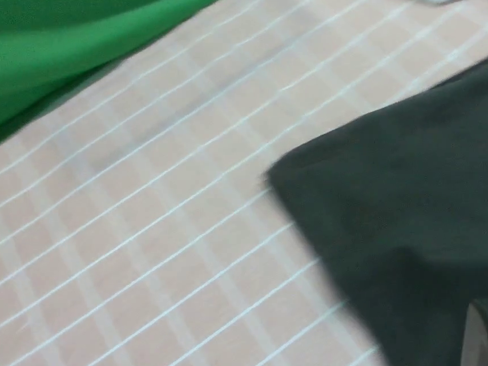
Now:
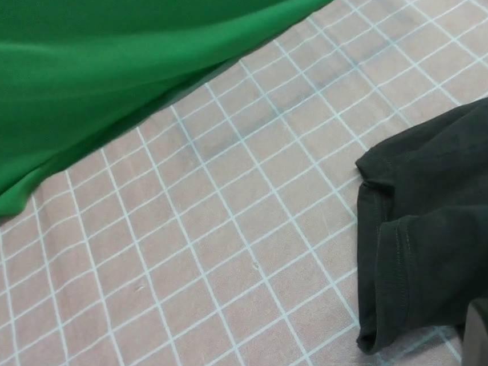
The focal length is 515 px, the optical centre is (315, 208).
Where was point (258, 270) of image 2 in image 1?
[163, 298]
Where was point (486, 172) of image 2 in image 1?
[397, 182]
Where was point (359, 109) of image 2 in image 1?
[264, 114]
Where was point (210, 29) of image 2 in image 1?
[92, 25]
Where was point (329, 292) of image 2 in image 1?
[243, 320]
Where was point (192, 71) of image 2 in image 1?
[74, 72]
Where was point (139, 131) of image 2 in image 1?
[14, 142]
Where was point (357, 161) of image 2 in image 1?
[265, 173]
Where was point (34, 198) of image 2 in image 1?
out of view
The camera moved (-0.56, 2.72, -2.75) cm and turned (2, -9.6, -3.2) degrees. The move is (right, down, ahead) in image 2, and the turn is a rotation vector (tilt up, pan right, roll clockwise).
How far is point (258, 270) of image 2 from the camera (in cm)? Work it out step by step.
In image 1: (163, 298)
Lens distortion: small
With the camera's turn undone = (163, 298) rotated by (-2, 9.6, 3.2) degrees = (247, 307)
Parallax in y = 307 − 270 = 37 px
Pixels from centre = 307 − 208 = 99 px
Depth = (focal length × move down − pixels from centre × move ahead) ÷ parallax = (515 × 2.72 − 99 × (-2.75)) ÷ 37 = (1400.8 − (-272.25)) ÷ 37 = 1673.05 ÷ 37 = 45.2 cm
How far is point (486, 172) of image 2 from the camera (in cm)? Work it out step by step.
In image 1: (397, 182)
Lens distortion: small
With the camera's turn undone = (397, 182) rotated by (-2, 9.6, 3.2) degrees = (490, 207)
Parallax in y = 207 − 172 = 35 px
Pixels from centre = 207 − 208 = -1 px
Depth = (focal length × move down − pixels from centre × move ahead) ÷ parallax = (515 × 2.72 − (-1) × (-2.75)) ÷ 35 = (1400.8 − 2.75) ÷ 35 = 1398.05 ÷ 35 = 39.9 cm
